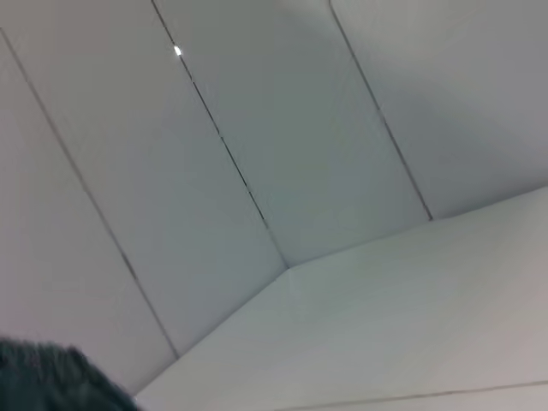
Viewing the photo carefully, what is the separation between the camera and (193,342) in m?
0.938

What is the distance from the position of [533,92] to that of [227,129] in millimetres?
550

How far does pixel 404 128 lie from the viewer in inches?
34.59

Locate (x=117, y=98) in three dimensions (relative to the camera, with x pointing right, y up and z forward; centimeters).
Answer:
(-28.7, 19.1, 92.5)

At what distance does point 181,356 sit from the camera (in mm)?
911

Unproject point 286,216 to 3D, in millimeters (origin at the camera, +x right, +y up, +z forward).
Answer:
(13, -19, 1042)

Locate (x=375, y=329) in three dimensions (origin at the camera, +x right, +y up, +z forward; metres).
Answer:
(0.117, -0.149, 0.634)

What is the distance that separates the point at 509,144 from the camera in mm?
806

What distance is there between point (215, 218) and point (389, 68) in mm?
434

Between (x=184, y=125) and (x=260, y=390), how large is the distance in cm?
56.0

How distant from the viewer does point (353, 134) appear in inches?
36.41

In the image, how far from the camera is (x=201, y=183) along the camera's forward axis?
101.6 cm

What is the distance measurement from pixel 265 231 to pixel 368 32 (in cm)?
45.1

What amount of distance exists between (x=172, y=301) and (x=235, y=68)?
44.4 centimetres

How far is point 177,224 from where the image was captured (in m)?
0.971

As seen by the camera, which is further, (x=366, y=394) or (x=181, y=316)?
(x=181, y=316)

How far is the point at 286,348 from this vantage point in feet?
2.352

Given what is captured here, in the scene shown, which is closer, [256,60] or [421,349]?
[421,349]

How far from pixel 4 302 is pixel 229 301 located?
40.0 centimetres

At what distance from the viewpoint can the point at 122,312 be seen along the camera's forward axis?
0.870m
